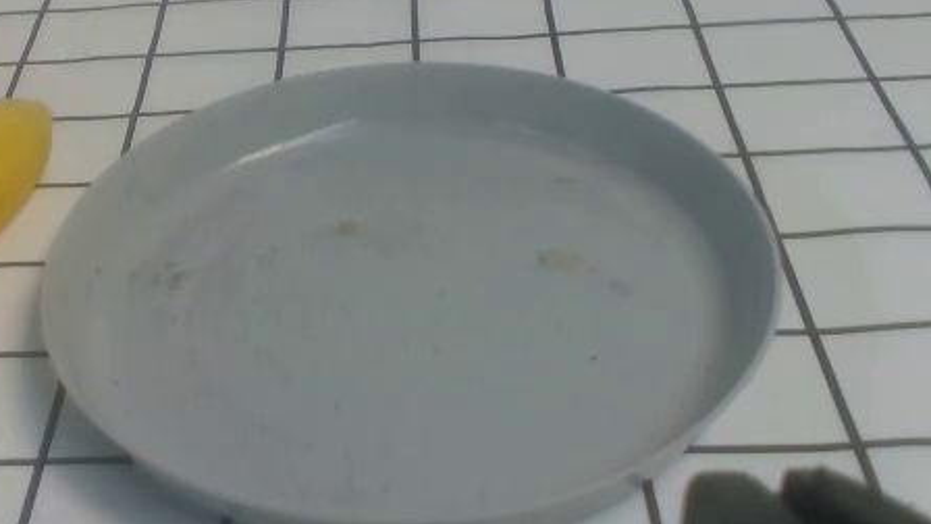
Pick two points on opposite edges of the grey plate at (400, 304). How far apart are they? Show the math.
Physical span: about 18.8 cm
Opposite edges: (44, 305), (776, 305)
Span in pixels = 776 - 44 = 732 px
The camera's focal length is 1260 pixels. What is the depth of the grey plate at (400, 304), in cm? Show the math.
Depth = focal length * physical span / span in pixels = 1260 * 18.8 / 732 = 32.4 cm
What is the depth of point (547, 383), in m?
0.321
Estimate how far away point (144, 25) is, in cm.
48.8
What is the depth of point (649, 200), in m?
0.370
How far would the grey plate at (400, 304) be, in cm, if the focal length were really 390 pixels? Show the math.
Depth = focal length * physical span / span in pixels = 390 * 18.8 / 732 = 10.0 cm
